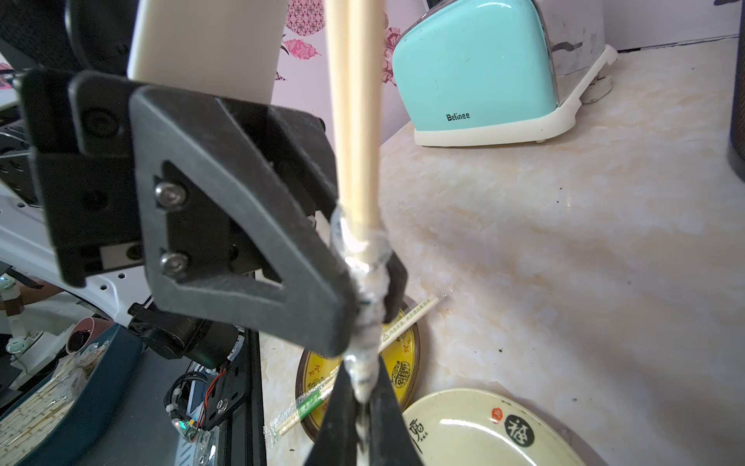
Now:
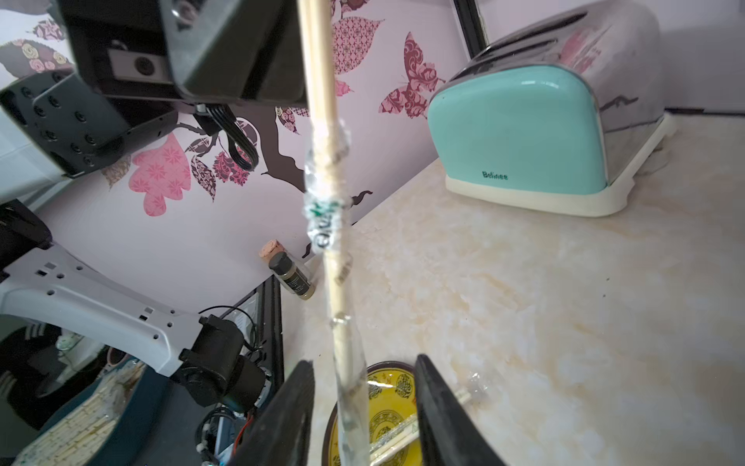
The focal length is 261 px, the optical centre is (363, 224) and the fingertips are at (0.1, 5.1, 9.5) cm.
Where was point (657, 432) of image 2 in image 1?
[603, 295]
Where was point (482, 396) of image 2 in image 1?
[450, 303]
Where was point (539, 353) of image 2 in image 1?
[501, 258]
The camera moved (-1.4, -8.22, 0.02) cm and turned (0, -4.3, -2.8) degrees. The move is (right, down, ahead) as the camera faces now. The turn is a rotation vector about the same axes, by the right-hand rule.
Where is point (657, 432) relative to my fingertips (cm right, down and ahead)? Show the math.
In image 1: (603, 295)
Lens distortion: small, but non-square pixels can throw off triangulation
Depth ~ 19.6 cm
Right of the camera ~ 22.1 cm
Down from the camera ~ 14.5 cm
Offset = (right, down, depth) - fingertips = (22.1, 14.5, 19.6) - (0.1, 5.1, 9.5) = (22.0, 9.4, 10.1) cm
Between the fingers? no
